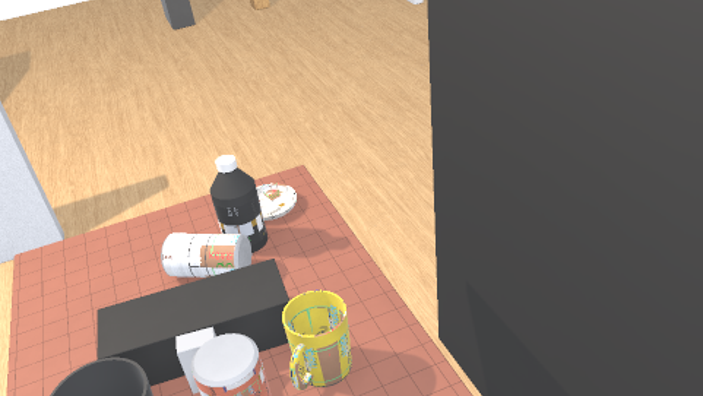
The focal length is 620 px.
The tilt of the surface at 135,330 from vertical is 90°.
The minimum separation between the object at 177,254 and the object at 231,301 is 43 millimetres.
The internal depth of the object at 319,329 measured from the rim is 91 millimetres.
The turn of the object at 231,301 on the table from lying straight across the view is 19°.
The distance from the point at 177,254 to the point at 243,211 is 116 millimetres.
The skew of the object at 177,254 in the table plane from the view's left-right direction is 9°.
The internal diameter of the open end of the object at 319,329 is 72 millimetres.
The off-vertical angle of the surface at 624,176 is 0°.
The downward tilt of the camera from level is 35°.
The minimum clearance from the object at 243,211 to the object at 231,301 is 116 millimetres.
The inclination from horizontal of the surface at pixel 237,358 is 0°.
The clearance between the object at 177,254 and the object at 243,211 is 8 millimetres.
